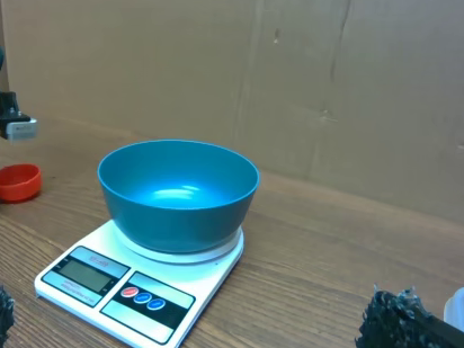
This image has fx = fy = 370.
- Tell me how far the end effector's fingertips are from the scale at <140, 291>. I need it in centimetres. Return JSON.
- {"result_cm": 25.3}
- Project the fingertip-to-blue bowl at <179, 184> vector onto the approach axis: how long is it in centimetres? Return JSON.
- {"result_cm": 34.3}
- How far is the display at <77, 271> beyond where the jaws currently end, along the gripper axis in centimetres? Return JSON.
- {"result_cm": 20.8}
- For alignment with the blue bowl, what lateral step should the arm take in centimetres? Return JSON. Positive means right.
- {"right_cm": -1.6}
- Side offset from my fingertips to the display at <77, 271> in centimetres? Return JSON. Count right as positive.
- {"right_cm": -11.1}
